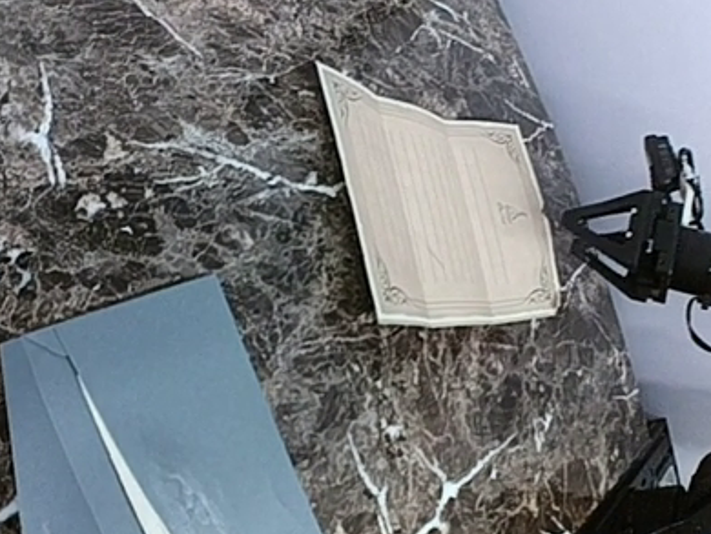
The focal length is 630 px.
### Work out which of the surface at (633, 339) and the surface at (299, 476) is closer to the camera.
The surface at (299, 476)

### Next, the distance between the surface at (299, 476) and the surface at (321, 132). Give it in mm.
228 mm

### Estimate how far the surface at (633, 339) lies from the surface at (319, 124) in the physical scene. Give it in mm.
565 mm

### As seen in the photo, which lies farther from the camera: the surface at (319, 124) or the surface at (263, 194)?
The surface at (319, 124)

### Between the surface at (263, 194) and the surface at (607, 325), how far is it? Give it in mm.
486 mm

